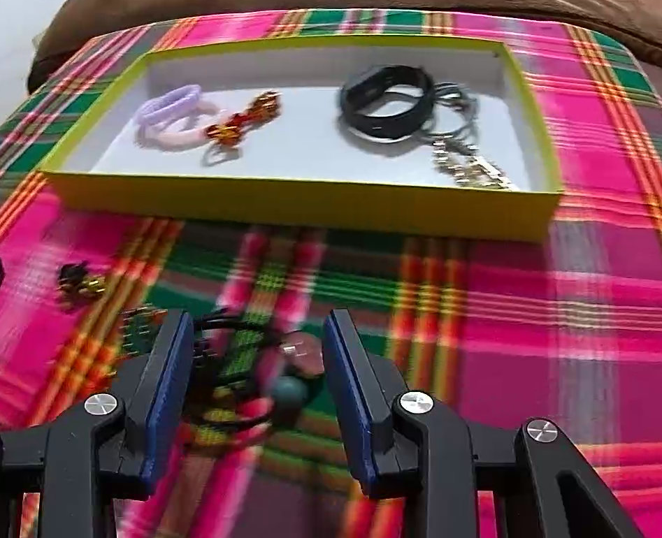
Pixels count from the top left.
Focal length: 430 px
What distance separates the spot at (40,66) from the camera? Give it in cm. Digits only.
71.2
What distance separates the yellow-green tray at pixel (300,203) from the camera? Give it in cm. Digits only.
19.3
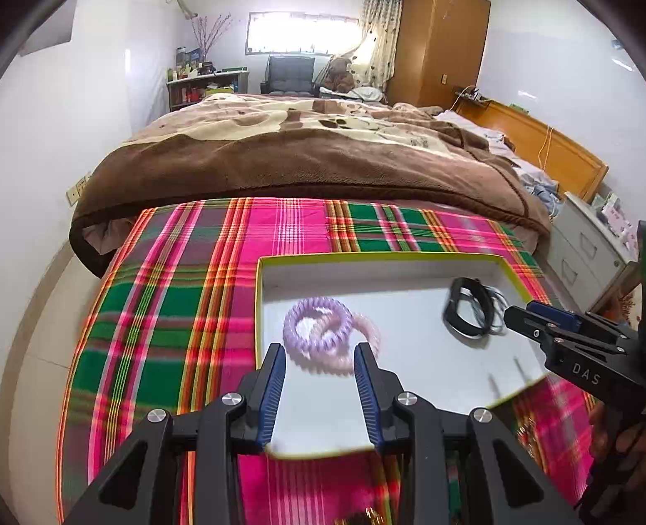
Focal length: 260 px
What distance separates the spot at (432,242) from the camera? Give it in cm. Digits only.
30.7
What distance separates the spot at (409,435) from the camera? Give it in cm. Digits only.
6.0
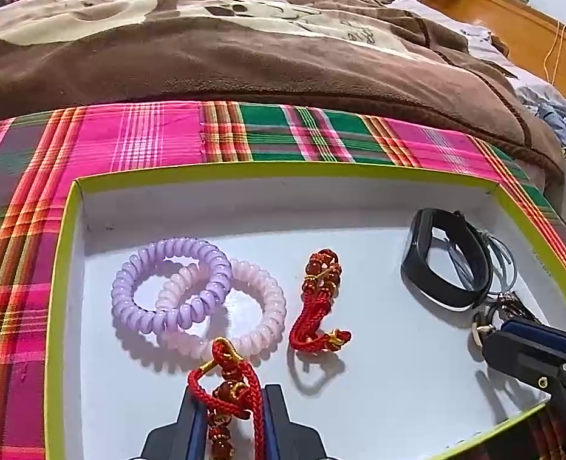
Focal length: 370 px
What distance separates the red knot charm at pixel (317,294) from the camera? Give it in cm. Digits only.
16.4
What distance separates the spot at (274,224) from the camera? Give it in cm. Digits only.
20.2
